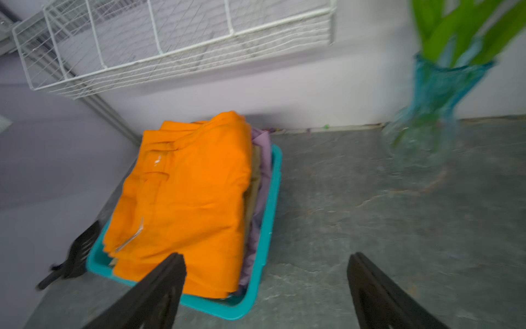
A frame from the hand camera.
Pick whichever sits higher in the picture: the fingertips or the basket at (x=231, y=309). The fingertips.
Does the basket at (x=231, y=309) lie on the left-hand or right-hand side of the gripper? Left.
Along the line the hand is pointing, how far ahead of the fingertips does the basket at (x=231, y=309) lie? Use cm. ~6.9 cm.
